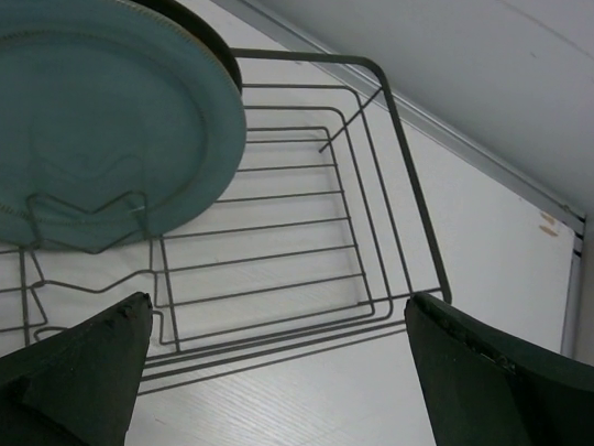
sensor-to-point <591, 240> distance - 63.4 cm.
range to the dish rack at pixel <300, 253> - 43.3 cm.
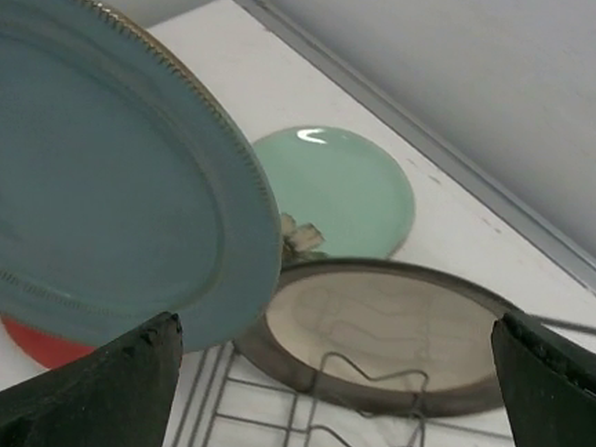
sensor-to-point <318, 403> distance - 45.3 cm.
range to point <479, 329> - 33.7 cm.
